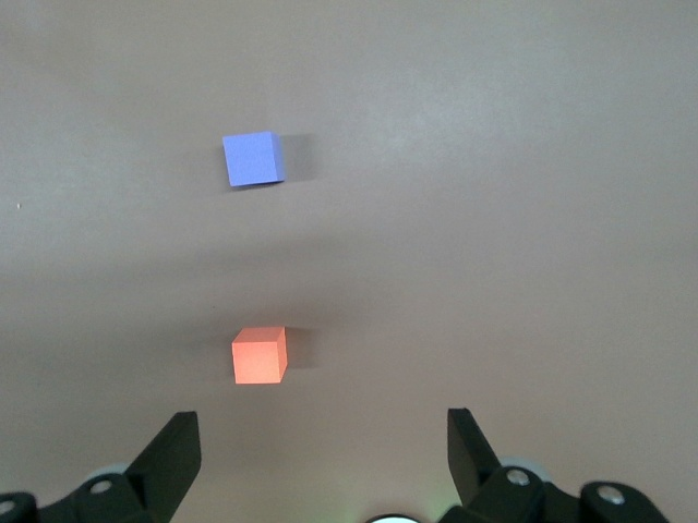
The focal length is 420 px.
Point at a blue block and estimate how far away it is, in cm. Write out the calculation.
Position in the image: (253, 155)
Endpoints: (250, 134), (256, 183)
Apparent size = sqrt((256 - 250)^2 + (183 - 134)^2) = 49 px
True size ≈ 5.8 cm
Depth = focal length * true size / apparent size = 420 * 5.8 / 49 = 49.7 cm
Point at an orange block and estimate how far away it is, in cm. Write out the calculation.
Position in the image: (260, 362)
Endpoints: (232, 355), (286, 355)
Apparent size = 286 - 232 = 54 px
True size ≈ 7.3 cm
Depth = focal length * true size / apparent size = 420 * 7.3 / 54 = 56.8 cm
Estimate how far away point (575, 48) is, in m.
0.536
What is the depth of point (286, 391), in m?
0.644
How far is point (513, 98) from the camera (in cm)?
55.1
